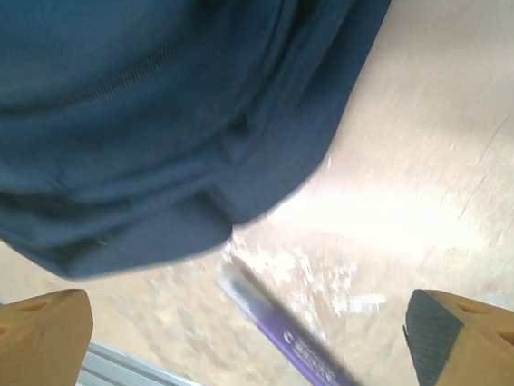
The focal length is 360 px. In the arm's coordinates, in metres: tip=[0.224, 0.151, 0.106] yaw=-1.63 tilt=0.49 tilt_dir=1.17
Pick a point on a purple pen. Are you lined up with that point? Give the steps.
Purple pen: at (296, 348)
Where the gripper would land: (339, 201)
Gap right in the image ≈ -0.018 m
Gap up in the image ≈ -0.092 m
Image right, in the arm's axes = (cos(yaw), sin(yaw)) = (cos(-1.63), sin(-1.63)) = (-0.059, -0.998)
Image up, in the arm's axes = (-sin(yaw), cos(yaw)) = (0.998, -0.059)
Move = gap right · image right + gap up · image up = -0.018 · (-0.059, -0.998) + (-0.092) · (0.998, -0.059) = (-0.091, 0.023) m
Target = tip + move = (0.224, 0.151) + (-0.091, 0.023) = (0.133, 0.174) m
Distance to move = √((-0.091)² + 0.023²) = 0.094 m
Lined up (within 0.02 m)? 0.094 ≥ 0.02, so no
